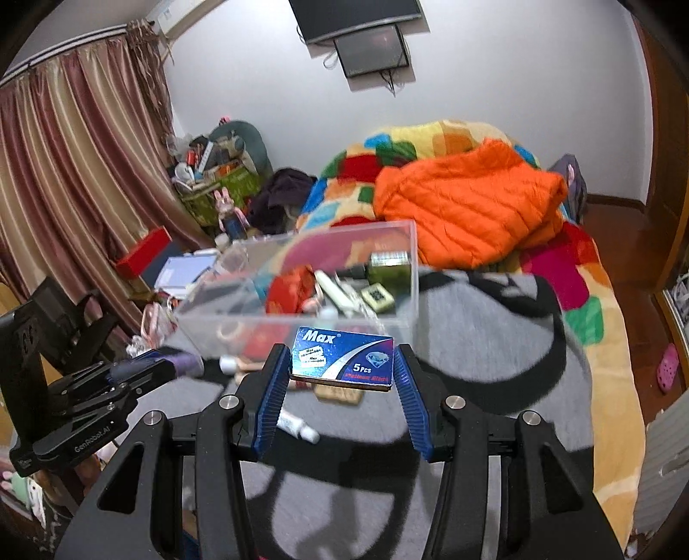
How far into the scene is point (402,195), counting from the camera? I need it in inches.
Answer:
23.0 inches.
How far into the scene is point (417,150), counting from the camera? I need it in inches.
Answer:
31.0 inches.
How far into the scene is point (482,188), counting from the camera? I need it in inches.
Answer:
18.5 inches.
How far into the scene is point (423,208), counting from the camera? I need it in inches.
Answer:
21.4 inches.
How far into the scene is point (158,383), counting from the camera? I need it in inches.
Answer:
6.4 inches.
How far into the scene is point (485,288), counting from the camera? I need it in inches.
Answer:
10.1 inches.
